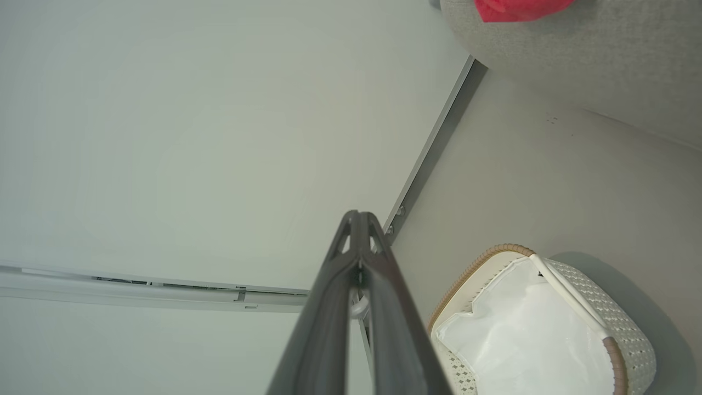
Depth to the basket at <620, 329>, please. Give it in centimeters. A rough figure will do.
around 28cm
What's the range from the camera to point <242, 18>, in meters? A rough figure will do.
around 0.53m
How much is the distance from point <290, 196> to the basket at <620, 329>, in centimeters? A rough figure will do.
around 70cm
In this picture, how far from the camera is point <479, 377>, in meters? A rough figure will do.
around 0.47m
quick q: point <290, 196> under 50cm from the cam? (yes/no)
no
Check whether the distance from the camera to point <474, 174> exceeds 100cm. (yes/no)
no
